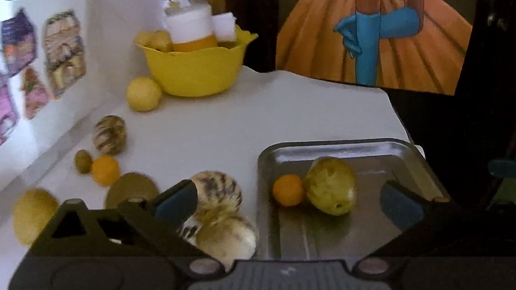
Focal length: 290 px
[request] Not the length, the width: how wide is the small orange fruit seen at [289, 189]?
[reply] Roughly 33 millimetres.
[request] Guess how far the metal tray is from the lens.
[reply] Roughly 255 millimetres.
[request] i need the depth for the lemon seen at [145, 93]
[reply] Roughly 411 millimetres.
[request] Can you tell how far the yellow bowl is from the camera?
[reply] Roughly 440 millimetres.
